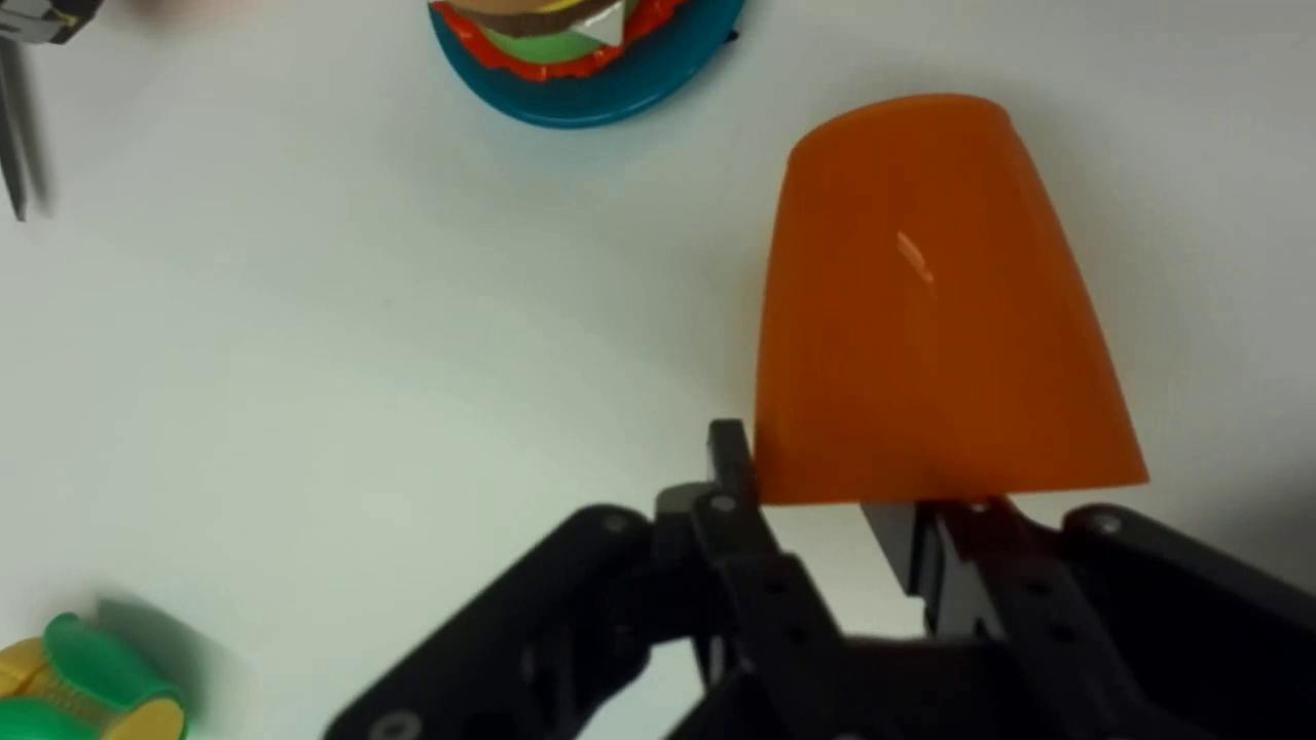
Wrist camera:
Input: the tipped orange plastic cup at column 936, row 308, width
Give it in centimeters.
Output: That'd be about 6.2 centimeters.
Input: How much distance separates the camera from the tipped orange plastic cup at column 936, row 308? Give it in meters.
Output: Close to 0.137 meters.
